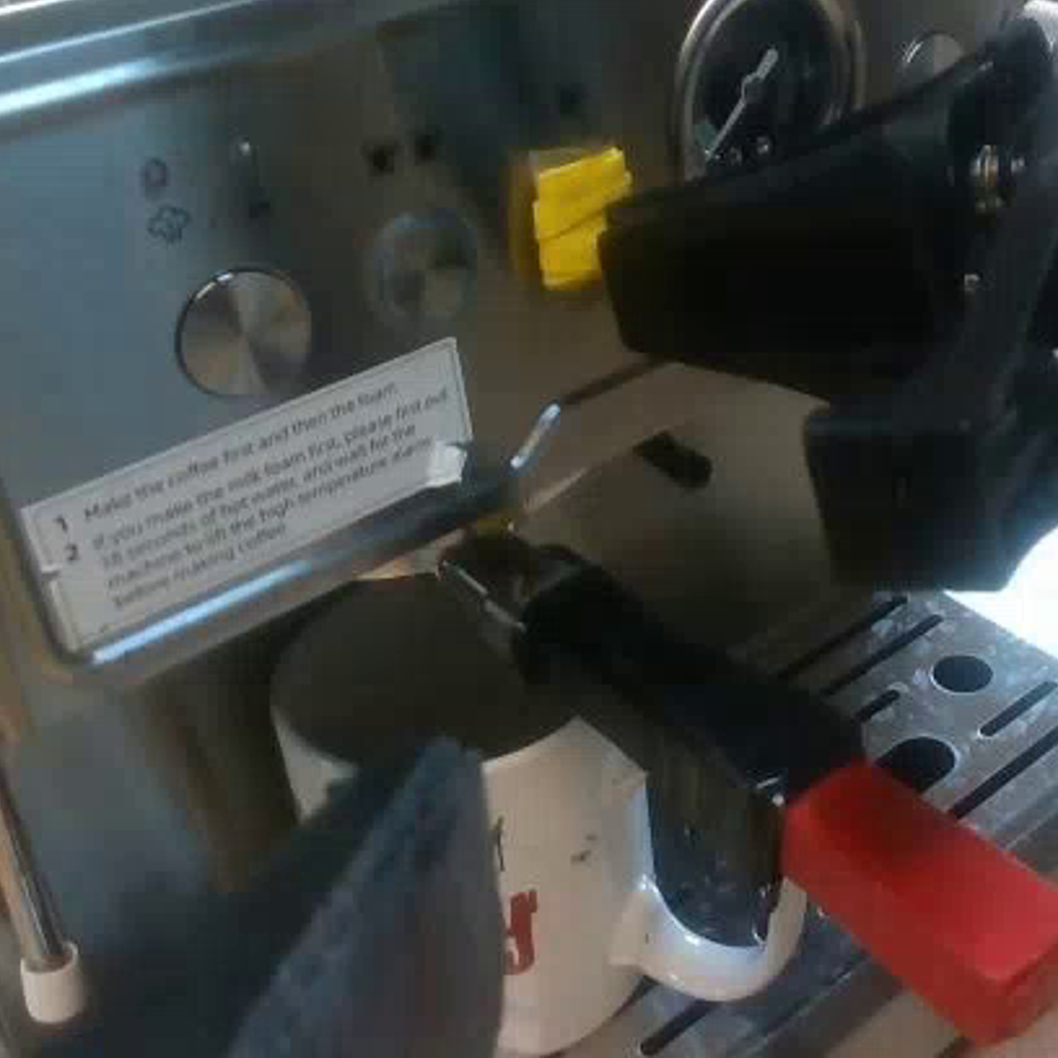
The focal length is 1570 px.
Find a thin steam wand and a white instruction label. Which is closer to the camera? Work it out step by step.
Thin steam wand: at (16, 906), depth ≈ 35.0 cm
White instruction label: at (232, 493), depth ≈ 23.5 cm
Depths: 23.5 < 35.0
Closer to the camera: white instruction label
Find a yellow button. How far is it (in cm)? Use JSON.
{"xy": [564, 216], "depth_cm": 25.8}
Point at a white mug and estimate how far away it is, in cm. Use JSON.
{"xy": [566, 890], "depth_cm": 34.9}
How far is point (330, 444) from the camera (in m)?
0.244
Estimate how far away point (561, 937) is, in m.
0.355
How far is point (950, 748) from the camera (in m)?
0.457
